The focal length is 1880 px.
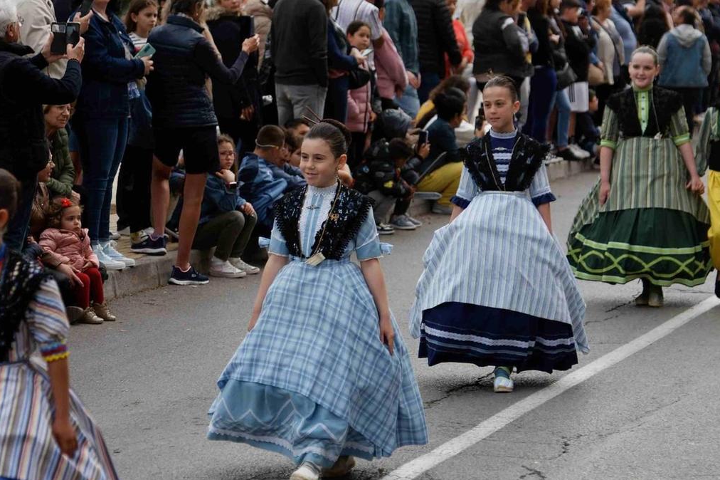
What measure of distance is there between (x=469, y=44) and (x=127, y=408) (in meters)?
12.0

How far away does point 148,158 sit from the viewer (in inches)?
535

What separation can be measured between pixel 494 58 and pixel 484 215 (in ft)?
30.4

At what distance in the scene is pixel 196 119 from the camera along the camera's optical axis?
12.9m

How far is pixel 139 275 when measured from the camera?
12678 mm

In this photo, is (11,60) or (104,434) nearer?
(104,434)

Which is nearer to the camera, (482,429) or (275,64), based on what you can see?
(482,429)

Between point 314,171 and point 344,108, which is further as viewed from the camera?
point 344,108

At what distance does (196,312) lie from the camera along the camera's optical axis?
1177cm

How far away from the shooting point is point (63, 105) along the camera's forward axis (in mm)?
11262

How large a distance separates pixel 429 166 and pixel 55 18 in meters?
5.01

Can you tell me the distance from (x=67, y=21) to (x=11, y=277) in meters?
7.31

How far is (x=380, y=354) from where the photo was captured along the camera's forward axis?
7.42m

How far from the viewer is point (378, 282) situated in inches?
296

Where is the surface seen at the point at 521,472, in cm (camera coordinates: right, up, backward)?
(65, -93, -748)

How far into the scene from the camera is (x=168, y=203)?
13590 mm

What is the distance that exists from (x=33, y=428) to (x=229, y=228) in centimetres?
786

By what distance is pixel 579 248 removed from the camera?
11.9m

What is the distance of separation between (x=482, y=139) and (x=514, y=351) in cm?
113

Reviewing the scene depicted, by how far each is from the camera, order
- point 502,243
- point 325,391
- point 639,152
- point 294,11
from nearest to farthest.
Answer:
point 325,391, point 502,243, point 639,152, point 294,11

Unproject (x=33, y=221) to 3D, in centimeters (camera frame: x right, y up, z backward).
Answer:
(-193, 11, -1125)

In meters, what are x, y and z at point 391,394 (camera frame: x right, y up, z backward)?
(0.13, -0.61, -7.41)

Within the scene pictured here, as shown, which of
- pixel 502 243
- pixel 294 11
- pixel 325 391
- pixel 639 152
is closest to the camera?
pixel 325 391
